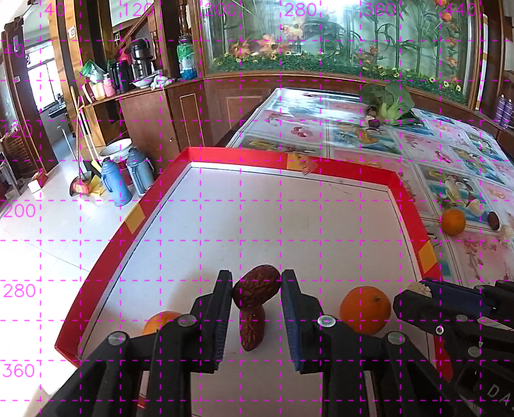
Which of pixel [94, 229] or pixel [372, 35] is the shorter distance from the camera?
pixel [372, 35]
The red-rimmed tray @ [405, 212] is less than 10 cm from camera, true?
no
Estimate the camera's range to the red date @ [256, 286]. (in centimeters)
11 cm
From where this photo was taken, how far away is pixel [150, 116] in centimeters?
128 cm
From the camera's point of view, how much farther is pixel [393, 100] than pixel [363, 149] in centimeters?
7 cm
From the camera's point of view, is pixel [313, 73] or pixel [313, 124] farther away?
pixel [313, 73]
